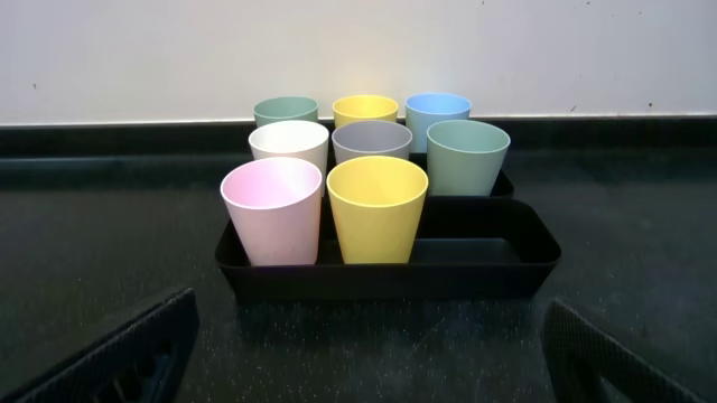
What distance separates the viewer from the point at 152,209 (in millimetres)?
412

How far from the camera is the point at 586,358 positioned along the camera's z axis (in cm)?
7.1

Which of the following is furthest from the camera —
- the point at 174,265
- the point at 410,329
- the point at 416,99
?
the point at 416,99

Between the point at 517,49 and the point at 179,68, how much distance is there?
1.435 feet

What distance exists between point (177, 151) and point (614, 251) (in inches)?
21.61

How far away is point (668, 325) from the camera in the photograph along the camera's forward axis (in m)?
0.265

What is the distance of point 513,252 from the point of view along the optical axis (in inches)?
13.12

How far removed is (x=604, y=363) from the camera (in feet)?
0.214

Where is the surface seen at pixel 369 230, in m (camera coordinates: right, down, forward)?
(0.013, 0.020, 0.259)

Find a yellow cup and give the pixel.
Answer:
(378,206)

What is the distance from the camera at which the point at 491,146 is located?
369 millimetres

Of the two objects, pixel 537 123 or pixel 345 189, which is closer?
pixel 345 189

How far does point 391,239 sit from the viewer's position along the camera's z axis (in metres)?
0.265

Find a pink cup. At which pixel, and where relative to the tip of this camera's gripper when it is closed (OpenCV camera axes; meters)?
[273,209], offset (-0.053, -0.031, 0.154)

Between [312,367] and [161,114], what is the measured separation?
434 millimetres

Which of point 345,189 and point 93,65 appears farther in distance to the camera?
point 93,65

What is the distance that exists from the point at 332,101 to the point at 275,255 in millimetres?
282

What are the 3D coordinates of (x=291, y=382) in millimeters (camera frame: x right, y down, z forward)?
(-38, 117, 235)

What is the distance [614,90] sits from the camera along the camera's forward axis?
18.74 inches

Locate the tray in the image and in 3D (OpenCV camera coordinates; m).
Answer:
(484, 244), at (0.127, 0.040, 0.344)
